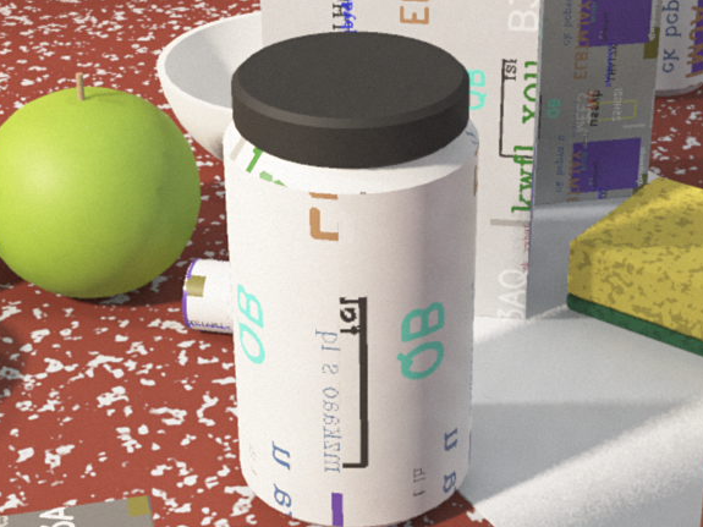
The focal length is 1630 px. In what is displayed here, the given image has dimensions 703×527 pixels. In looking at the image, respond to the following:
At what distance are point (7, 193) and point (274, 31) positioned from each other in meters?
0.114

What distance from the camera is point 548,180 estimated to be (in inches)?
26.97

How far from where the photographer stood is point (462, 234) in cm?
46.6

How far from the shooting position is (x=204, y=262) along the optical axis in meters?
0.598

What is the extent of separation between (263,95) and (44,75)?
39.9cm

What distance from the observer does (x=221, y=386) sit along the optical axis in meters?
0.575

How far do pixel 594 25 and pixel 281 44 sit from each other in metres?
0.212

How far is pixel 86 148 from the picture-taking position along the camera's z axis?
0.585m

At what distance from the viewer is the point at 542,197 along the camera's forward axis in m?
0.689

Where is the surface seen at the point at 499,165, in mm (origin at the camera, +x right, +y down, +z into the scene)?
(53, -35, 580)

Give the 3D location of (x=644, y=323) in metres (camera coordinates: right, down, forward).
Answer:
(0.107, 0.022, 0.596)

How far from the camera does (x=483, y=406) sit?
1.838ft

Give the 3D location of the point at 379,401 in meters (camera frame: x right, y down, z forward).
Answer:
(0.008, 0.040, 0.474)

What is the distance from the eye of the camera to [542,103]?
66.7 centimetres

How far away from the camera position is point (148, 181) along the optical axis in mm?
591
